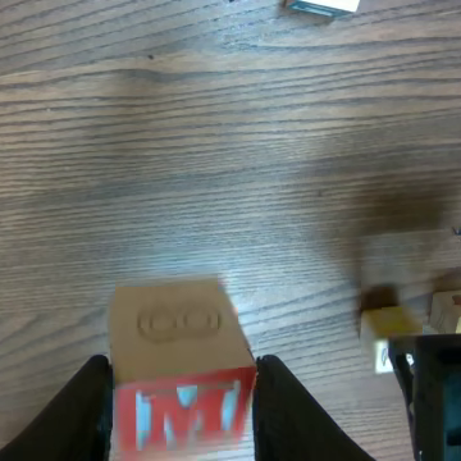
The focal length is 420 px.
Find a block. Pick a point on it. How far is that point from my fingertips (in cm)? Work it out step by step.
Where the fingertips would meet: pixel (173, 378), depth: about 9.5 cm
Block: pixel (183, 364), depth: about 9.0 cm
Ahead = object depth - fingertip depth = 9.0 - 9.5 = -0.5 cm
Right of the fingertips: about 0.2 cm
Down from the fingertips: about -0.5 cm
Distance = sqrt(ahead^2 + right^2 + down^2) = sqrt((-0.5)^2 + 0.2^2 + (-0.5)^2) = 0.7 cm
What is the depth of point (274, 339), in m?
0.313
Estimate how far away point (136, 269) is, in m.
0.292
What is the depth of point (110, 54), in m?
0.239
